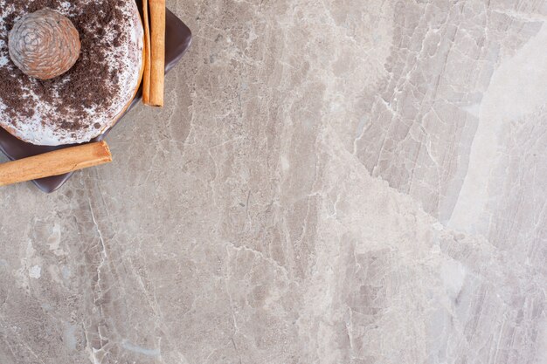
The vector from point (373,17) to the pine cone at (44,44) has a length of 25 cm.
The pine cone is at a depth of 46 cm.
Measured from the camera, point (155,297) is 59 cm away.
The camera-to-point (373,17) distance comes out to 59 cm.
